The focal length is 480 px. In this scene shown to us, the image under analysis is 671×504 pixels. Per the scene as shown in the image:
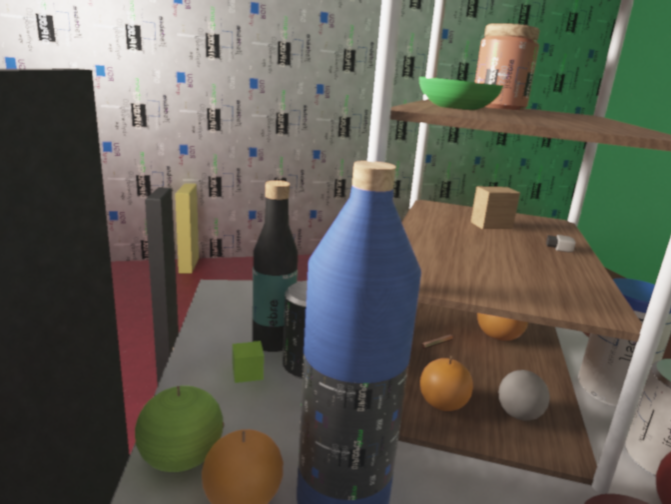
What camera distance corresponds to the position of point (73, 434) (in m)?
0.739

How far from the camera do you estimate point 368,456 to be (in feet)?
1.279

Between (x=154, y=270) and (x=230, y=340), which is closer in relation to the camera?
(x=230, y=340)

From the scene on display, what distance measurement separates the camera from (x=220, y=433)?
474 mm

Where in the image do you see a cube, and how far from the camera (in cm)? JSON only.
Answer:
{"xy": [248, 361], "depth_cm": 60.4}

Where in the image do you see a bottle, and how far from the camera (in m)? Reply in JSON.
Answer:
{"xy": [356, 347], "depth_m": 0.353}

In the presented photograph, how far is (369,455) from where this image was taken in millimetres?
390

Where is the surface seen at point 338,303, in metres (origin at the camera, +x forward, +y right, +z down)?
(0.345, 0.003, 0.037)

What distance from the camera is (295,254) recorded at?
2.129 feet

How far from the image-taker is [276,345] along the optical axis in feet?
2.223

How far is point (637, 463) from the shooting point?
0.505 metres

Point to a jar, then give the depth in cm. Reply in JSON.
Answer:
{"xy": [508, 63], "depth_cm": 63.2}

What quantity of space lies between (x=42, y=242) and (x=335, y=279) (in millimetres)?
462

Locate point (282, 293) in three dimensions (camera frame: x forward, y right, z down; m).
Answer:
(0.652, -0.071, 0.055)

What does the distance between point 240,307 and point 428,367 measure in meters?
0.355

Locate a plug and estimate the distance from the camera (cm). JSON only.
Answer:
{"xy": [561, 243], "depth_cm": 61.9}

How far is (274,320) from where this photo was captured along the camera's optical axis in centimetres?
66.3

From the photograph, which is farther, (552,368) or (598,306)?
(552,368)

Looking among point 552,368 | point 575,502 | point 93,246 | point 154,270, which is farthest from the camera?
point 154,270

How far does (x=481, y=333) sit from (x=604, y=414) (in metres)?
0.208

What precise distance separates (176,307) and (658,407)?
1.658 m
